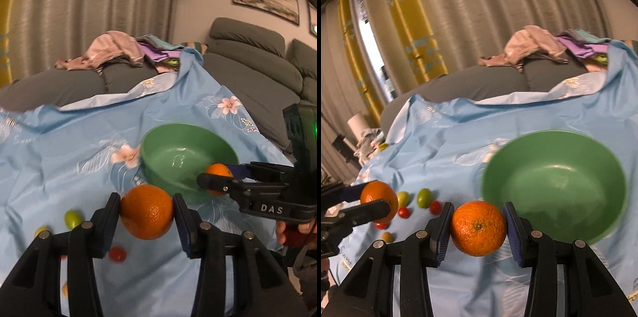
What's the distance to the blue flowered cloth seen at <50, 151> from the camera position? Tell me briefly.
14 inches.

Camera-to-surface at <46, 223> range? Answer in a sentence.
That's 8 inches.

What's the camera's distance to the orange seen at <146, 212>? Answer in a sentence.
It's roughly 4 inches from the lens.

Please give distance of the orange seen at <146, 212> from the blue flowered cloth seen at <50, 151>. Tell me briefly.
About 15 inches, straight-line.

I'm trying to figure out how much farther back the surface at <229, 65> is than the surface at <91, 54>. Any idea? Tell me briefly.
Around 10 inches deeper.

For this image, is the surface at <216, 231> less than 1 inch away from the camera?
no

